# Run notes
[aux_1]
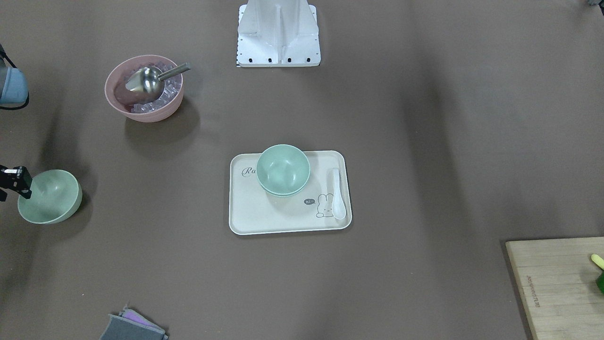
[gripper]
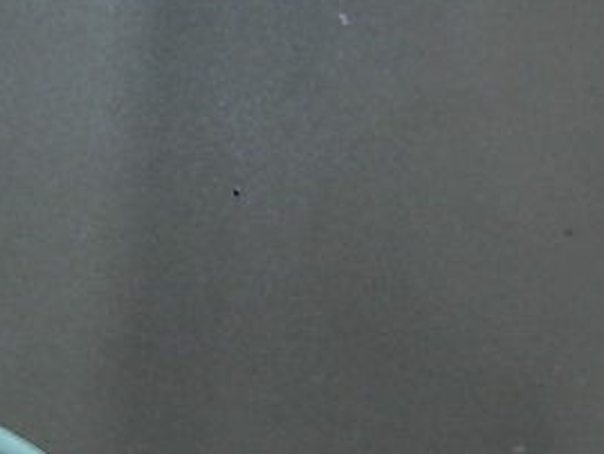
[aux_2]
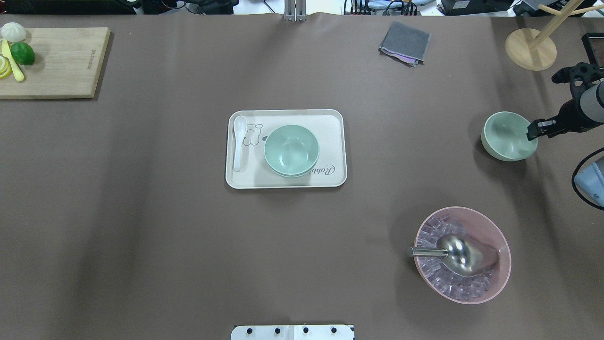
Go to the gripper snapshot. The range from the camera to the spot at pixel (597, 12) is 236 mm.
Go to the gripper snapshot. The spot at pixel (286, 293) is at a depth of 213 mm.
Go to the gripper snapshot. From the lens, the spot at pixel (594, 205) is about 226 mm away.
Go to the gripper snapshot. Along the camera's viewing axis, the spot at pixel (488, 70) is 229 mm out.
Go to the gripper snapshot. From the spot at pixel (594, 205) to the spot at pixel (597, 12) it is 42 mm.
